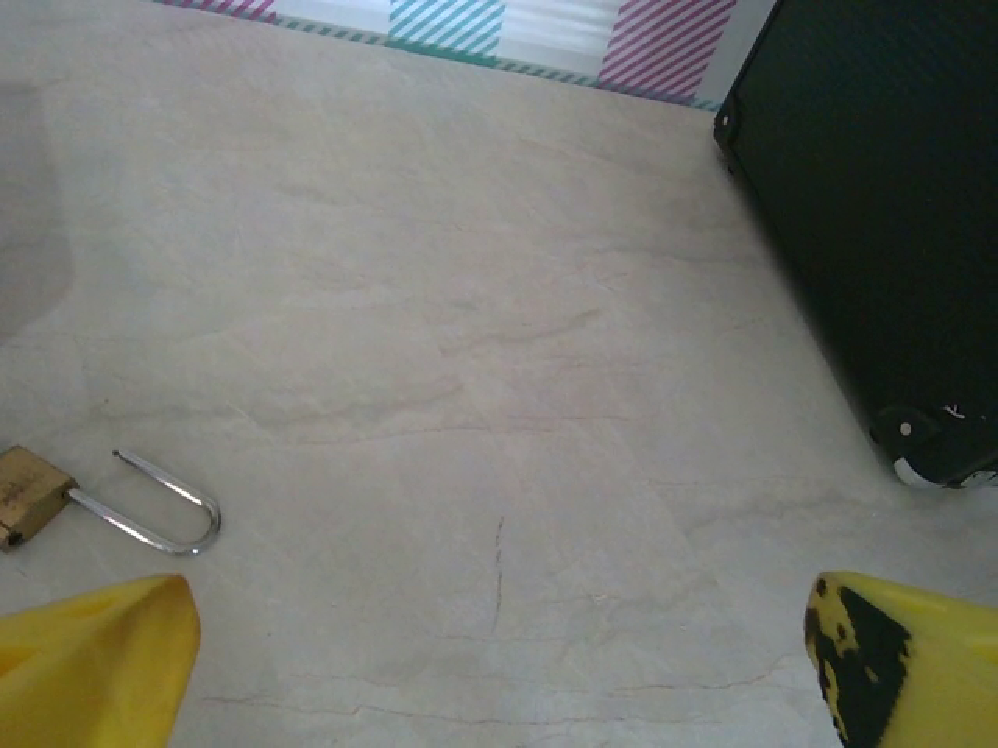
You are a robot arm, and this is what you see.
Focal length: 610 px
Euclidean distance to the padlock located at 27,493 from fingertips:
20.1 centimetres.
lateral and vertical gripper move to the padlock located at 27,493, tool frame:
Left 16.4 centimetres, down 5.7 centimetres.
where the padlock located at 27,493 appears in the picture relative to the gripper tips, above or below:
Above.
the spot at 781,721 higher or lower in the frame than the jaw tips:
Lower.
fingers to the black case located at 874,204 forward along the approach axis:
24.8 centimetres.
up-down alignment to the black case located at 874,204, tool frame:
Up 1.4 centimetres.
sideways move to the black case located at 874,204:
Right 19.1 centimetres.
